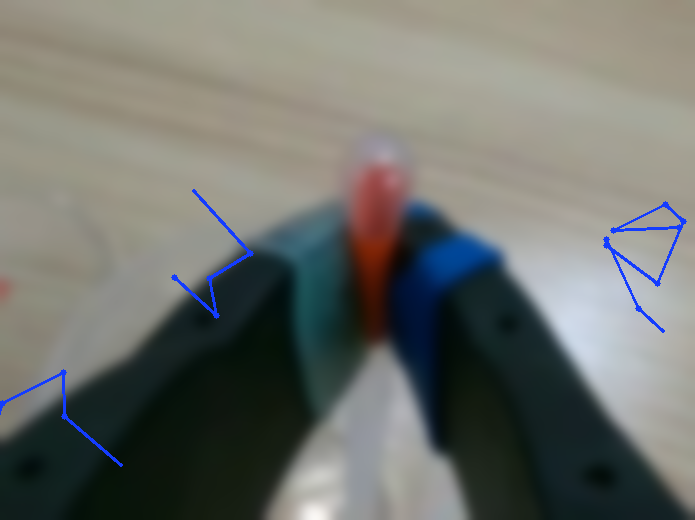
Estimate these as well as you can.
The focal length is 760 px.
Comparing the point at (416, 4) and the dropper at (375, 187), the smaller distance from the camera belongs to the dropper at (375, 187).
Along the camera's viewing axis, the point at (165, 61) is 31.3 cm out.
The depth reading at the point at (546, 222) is 28.1 cm.
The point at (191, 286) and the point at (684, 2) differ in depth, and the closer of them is the point at (191, 286).
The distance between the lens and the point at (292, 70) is 31.5 cm.
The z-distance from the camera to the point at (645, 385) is 24.8 cm.
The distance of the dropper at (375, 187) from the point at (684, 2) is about 32.1 cm.
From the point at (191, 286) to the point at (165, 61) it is 10.6 cm.
